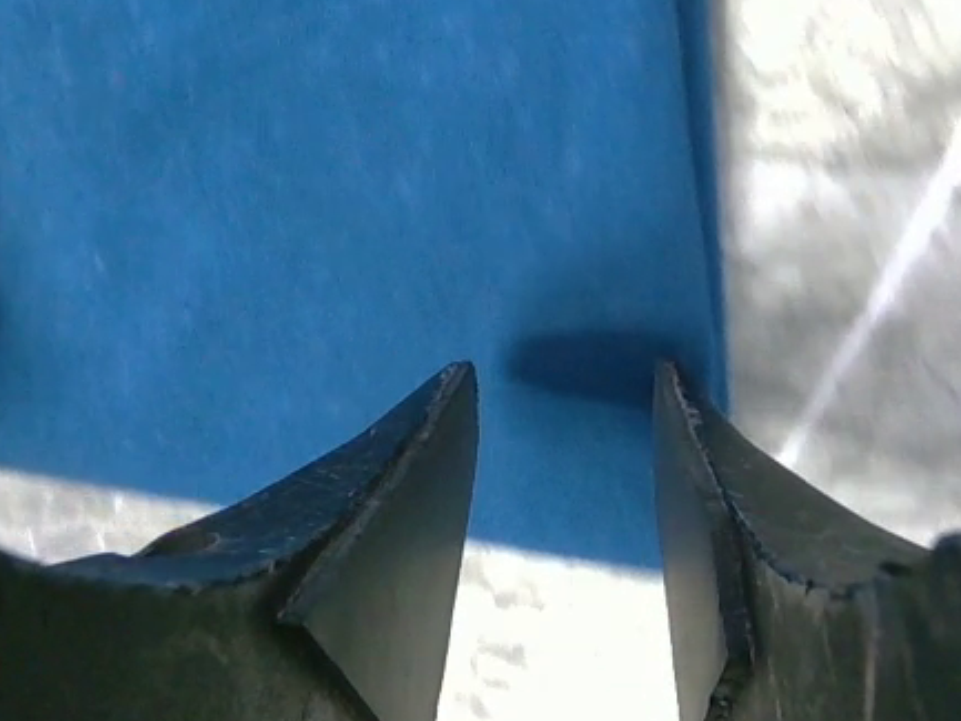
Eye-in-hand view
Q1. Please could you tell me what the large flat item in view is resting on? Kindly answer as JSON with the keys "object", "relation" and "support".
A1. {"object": "blue cloth", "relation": "on", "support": "pale whitish-grey surface"}

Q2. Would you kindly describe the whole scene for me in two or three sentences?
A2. A blue, fabric-like sheet lies flat on a pale, whitish-grey surface with uneven markings. Two dark, scuffed gripper fingers reach in from the bottom of the view, with a dark shadow on the sheet near their tips. A thin white line runs diagonally across the pale surface on the right.

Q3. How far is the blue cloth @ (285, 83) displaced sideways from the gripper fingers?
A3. 5.0 cm left

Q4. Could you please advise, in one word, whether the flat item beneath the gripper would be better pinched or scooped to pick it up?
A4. Pinched

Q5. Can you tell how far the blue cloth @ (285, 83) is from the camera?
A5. Around 15.7 cm

